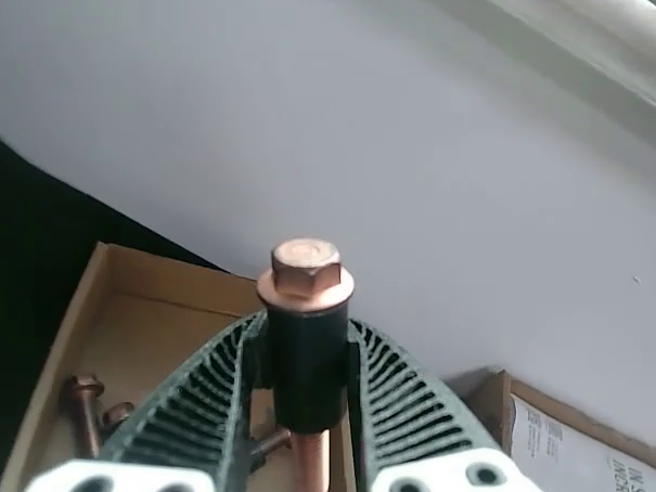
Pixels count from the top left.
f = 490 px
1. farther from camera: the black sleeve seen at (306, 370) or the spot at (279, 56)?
the spot at (279, 56)
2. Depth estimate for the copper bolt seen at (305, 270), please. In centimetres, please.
10.4 centimetres
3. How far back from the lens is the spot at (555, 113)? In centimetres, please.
24.8 centimetres
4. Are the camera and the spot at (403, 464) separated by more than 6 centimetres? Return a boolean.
true
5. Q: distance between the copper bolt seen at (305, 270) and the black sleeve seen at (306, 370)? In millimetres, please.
27 millimetres
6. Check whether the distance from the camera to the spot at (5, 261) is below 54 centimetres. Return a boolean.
true
